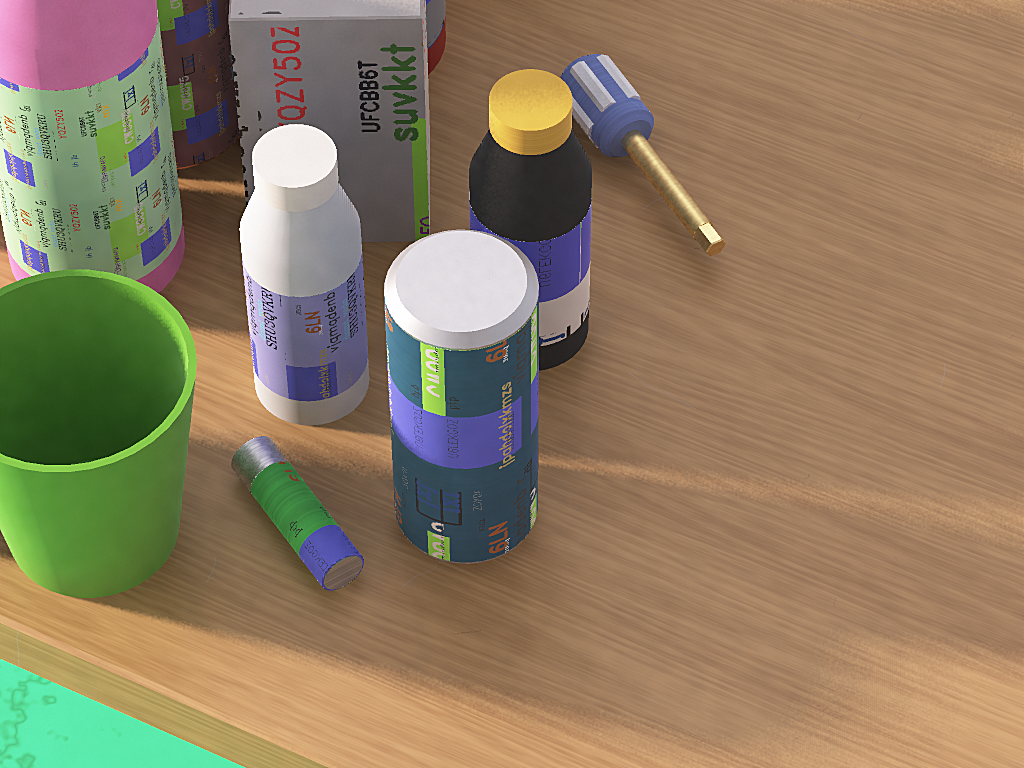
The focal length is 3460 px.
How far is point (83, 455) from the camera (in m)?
1.29
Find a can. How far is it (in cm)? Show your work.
Pixel: (463, 394)
Opposite edges: (389, 397), (538, 397)
Apparent span = 538 − 389 = 149 px
Actual span ≈ 5.2 cm
Distance from the camera = focal length × actual span ÷ apparent span = 3460 × 5.2 ÷ 149 = 120.8 cm
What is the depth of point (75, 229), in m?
1.30
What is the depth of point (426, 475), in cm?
122.8
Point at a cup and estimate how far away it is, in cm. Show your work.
Pixel: (85, 406)
Opposite edges: (98, 271), (98, 596)
Apparent span = 596 − 271 = 325 px
Actual span ≈ 12.0 cm
Distance from the camera = focal length × actual span ÷ apparent span = 3460 × 12.0 ÷ 325 = 127.8 cm
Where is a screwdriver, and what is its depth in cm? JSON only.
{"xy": [629, 134], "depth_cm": 137.7}
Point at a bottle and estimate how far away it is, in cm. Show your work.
Pixel: (539, 200)
Opposite edges: (470, 219), (590, 219)
Apparent span = 590 − 470 = 120 px
Actual span ≈ 4.4 cm
Distance from the camera = focal length × actual span ÷ apparent span = 3460 × 4.4 ÷ 120 = 126.9 cm
